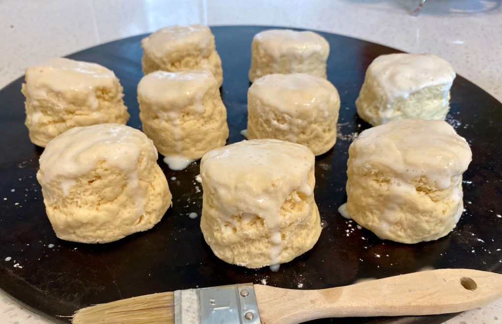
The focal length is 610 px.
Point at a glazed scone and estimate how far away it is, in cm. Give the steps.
Pixel: (102, 184)
Endpoints: (37, 177), (168, 189)
Size in pixels = √((168 - 37)² + (189 - 177)²) = 132 px
Physical size ≈ 6.2 cm
Depth = focal length × physical size / size in pixels = 610 × 6.2 / 132 = 28.7 cm
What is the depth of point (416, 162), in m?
0.273
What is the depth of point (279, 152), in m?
0.279
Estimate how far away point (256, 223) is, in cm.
26.8
